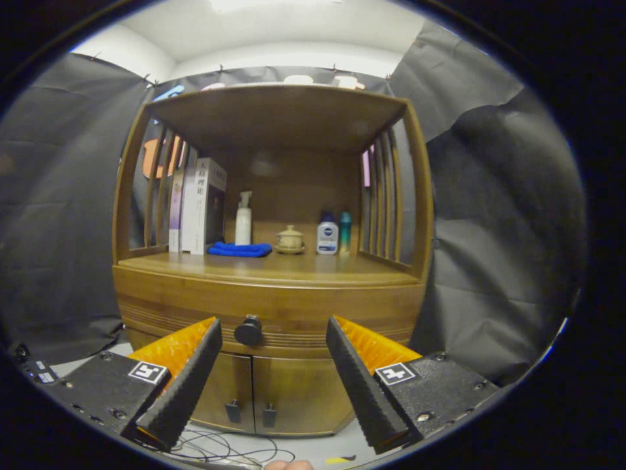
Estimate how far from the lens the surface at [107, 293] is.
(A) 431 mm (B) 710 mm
(B) 710 mm
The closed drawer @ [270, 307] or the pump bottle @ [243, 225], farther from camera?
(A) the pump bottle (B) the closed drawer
(A) the pump bottle
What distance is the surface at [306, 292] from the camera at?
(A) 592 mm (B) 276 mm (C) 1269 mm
(B) 276 mm
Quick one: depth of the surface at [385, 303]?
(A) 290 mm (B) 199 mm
(A) 290 mm
